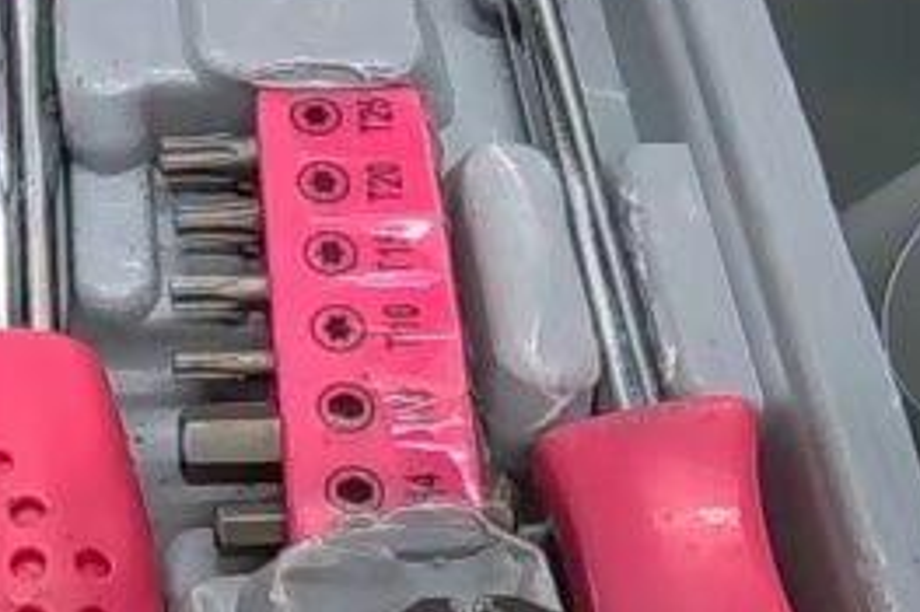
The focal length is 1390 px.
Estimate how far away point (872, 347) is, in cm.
11.3
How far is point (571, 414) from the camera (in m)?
0.113
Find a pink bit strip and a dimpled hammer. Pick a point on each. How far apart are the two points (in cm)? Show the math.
Pink bit strip: pixel (344, 299), depth: about 11.1 cm
Dimpled hammer: pixel (8, 368), depth: about 10.3 cm
Gap across the image: about 2.6 cm
Depth gap = 11.1 - 10.3 = 0.8 cm
Straight-line distance = sqrt(gap across the image^2 + depth gap^2) = sqrt(2.6^2 + 0.8^2) = 2.7 cm
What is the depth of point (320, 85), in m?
0.121
